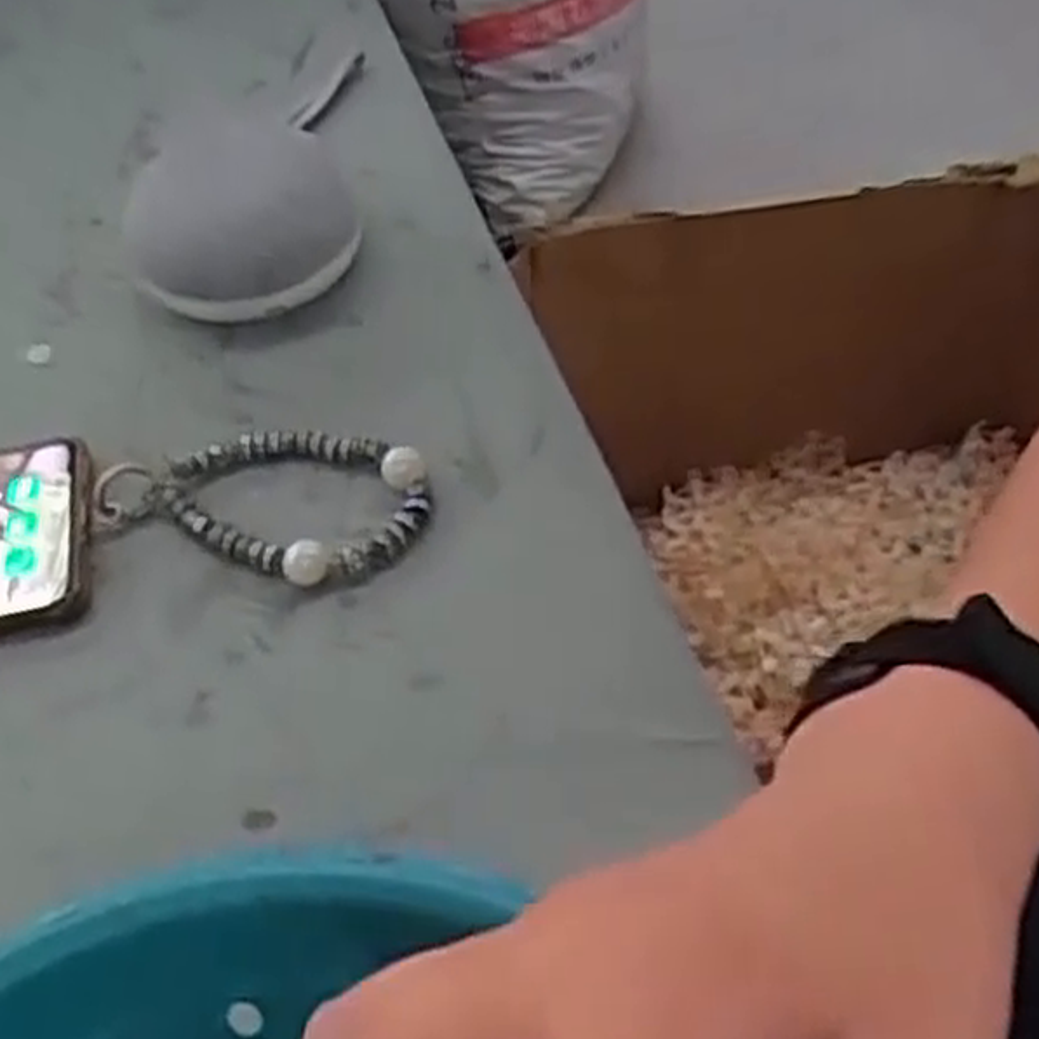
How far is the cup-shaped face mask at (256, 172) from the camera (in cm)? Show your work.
Opposite edges: (359, 51), (145, 294)
Real span ≈ 14.1 cm
Apparent span = √((359 − 145)² + (294 − 51)²) = 324 px
Focal length ≈ 1330 px
Depth = focal length × real span ÷ apparent span = 1330 × 14.1 ÷ 324 = 57.9 cm
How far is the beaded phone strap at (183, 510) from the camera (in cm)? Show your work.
Opposite edges: (91, 510), (433, 510)
Real span ≈ 12.5 cm
Apparent span = 433 − 91 = 342 px
Depth = focal length × real span ÷ apparent span = 1330 × 12.5 ÷ 342 = 48.6 cm
